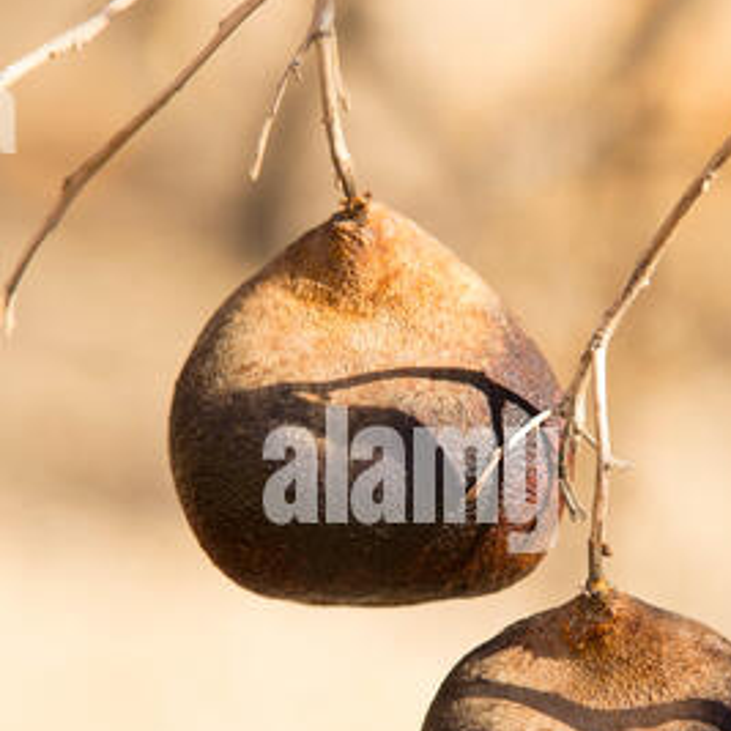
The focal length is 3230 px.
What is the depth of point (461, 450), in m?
0.416
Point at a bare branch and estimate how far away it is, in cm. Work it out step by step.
Position in the image: (600, 472)
Opposite edges: (598, 587), (603, 349)
Apparent size = sqrt((603 - 598)**2 + (587 - 349)**2) = 238 px
True size ~ 3.0 cm
Distance from the camera = focal length * true size / apparent size = 3230 * 3.0 / 238 = 40.7 cm
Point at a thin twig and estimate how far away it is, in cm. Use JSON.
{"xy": [674, 225], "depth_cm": 40.1}
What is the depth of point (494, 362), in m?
0.421
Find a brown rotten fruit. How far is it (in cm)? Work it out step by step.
Position in the image: (368, 406)
Opposite edges: (288, 247), (439, 595)
Apparent size = sqrt((439 - 288)**2 + (595 - 247)**2) = 379 px
True size ~ 4.9 cm
Distance from the camera = focal length * true size / apparent size = 3230 * 4.9 / 379 = 41.8 cm
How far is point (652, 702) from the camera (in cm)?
41.0
